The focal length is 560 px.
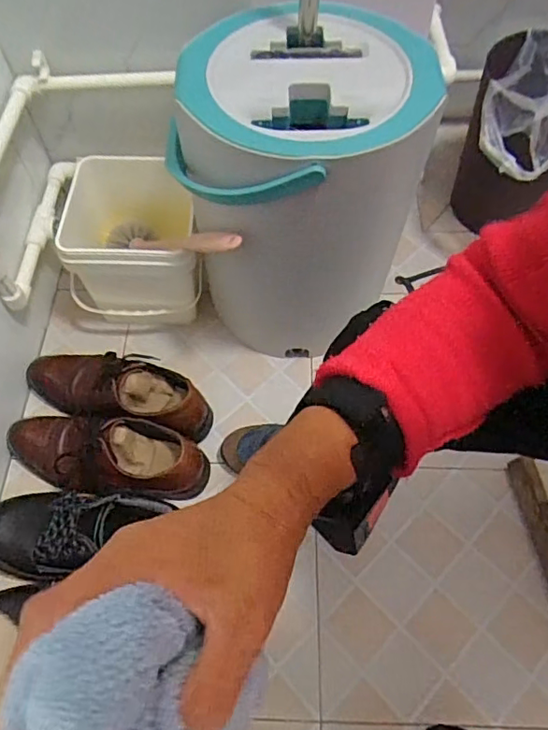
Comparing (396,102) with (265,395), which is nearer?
(396,102)

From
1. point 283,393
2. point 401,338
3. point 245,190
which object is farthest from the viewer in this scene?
point 283,393

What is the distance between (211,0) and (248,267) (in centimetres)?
37.3

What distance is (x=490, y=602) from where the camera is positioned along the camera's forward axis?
73.8 centimetres

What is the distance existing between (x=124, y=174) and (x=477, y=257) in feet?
2.10

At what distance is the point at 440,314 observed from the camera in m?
0.32

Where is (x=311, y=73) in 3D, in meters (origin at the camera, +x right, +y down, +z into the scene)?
(0.040, -0.312, 0.581)

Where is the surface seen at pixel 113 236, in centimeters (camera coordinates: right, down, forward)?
(-26.1, -20.9, 89.3)

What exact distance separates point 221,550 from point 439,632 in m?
0.59

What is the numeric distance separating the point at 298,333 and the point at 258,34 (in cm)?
40.9

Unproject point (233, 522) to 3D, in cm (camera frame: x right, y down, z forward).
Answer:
(-1.8, 6.9, 25.1)

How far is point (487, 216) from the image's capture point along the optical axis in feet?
3.34

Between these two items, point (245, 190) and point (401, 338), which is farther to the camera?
point (245, 190)

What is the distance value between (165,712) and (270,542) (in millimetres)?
76

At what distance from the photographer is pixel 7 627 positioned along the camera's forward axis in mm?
266

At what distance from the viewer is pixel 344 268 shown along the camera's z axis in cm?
74.8

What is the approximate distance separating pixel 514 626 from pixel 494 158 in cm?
61.9

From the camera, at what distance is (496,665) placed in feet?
2.31

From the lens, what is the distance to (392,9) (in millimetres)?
748

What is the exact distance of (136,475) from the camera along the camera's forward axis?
0.74 meters

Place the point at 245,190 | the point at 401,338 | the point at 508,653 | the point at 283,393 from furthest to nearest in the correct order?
the point at 283,393, the point at 508,653, the point at 245,190, the point at 401,338

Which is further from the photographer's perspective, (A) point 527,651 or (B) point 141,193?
(B) point 141,193

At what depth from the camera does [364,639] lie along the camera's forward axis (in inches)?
28.33
